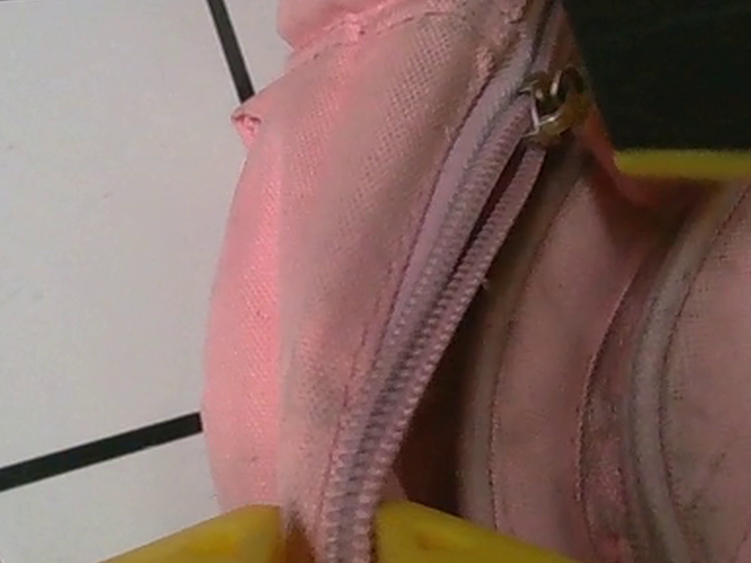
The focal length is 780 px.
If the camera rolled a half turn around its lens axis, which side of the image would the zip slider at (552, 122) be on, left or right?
Left
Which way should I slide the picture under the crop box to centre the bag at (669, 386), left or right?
Left
